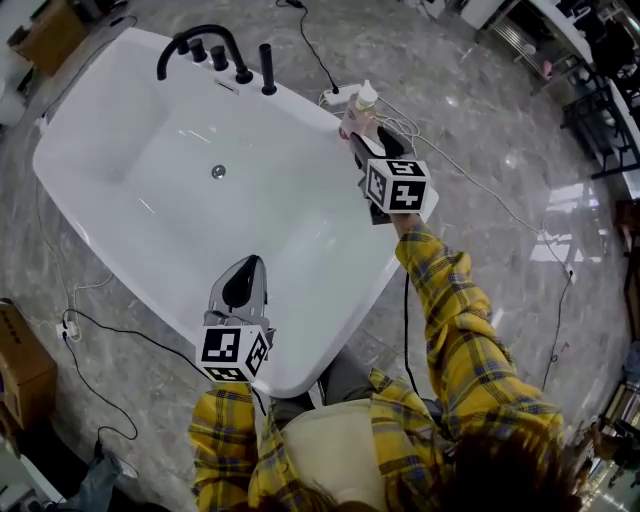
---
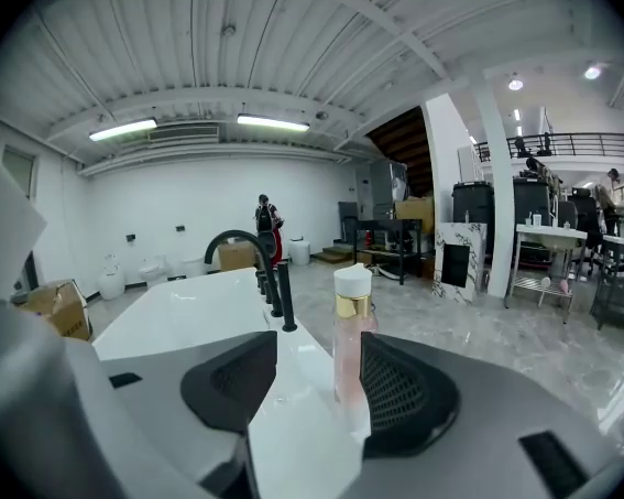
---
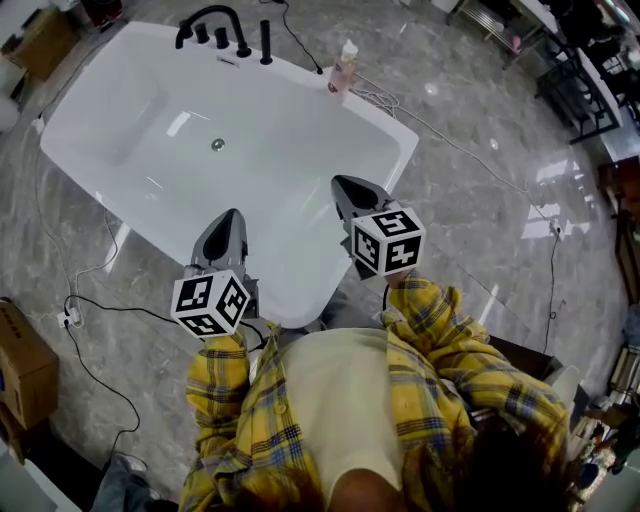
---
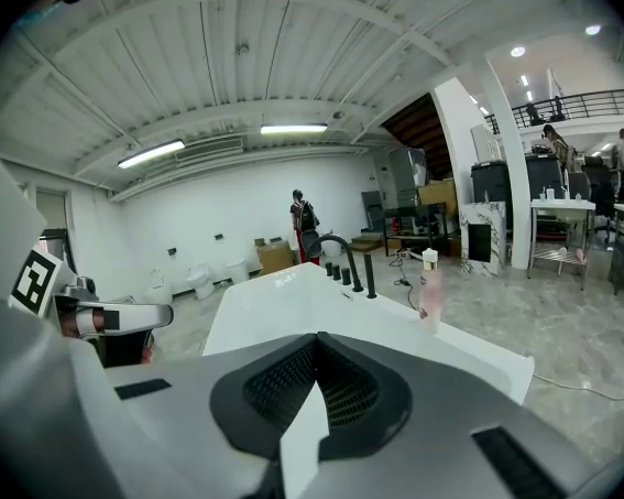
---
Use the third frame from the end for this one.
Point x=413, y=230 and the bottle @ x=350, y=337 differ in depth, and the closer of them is the bottle @ x=350, y=337.
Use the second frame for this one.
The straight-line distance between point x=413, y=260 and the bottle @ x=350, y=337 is 9 ft.
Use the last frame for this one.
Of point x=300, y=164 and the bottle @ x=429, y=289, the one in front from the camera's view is the bottle @ x=429, y=289.
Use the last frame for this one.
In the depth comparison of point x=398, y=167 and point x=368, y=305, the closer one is point x=368, y=305.
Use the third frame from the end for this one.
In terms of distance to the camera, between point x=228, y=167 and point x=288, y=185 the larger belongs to point x=288, y=185.
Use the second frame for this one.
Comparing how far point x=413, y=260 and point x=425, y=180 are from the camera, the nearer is point x=413, y=260.
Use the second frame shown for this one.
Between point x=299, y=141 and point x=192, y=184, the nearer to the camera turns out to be point x=192, y=184.
